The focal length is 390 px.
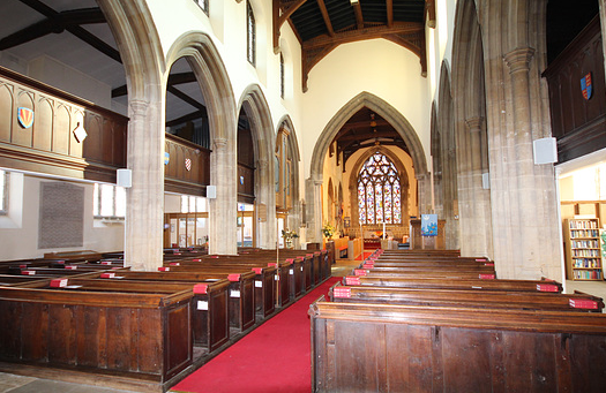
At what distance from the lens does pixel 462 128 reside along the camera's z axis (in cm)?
840

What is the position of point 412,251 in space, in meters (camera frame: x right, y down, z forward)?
(2.46, 1.25, 8.94)

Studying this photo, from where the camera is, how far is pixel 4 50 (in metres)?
8.45

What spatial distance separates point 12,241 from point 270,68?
8.54 meters

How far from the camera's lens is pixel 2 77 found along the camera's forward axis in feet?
15.7

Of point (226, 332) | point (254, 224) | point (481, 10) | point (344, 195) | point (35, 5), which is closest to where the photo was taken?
point (226, 332)

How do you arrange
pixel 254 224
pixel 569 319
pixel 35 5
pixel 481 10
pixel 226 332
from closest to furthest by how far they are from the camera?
1. pixel 569 319
2. pixel 226 332
3. pixel 481 10
4. pixel 35 5
5. pixel 254 224

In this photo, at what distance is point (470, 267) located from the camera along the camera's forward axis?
221 inches

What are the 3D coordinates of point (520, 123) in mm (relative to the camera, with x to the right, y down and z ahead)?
(2687, -902, 4990)

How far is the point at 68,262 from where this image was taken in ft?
26.0

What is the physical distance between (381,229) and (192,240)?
14.4 meters

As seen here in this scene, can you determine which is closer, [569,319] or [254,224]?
[569,319]

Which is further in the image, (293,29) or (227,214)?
(293,29)

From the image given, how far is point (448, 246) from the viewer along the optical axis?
11814 millimetres

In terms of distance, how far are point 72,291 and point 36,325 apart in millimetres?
427

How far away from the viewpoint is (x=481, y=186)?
25.6ft

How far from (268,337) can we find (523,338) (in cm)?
313

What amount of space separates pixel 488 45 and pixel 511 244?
2.69 metres

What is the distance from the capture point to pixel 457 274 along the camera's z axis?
4.86 meters

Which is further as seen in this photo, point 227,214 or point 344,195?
point 344,195

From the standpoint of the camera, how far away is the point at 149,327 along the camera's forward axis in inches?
131

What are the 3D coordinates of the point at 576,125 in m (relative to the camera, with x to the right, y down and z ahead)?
(2.99, -0.78, 4.43)

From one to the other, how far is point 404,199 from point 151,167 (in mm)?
21696
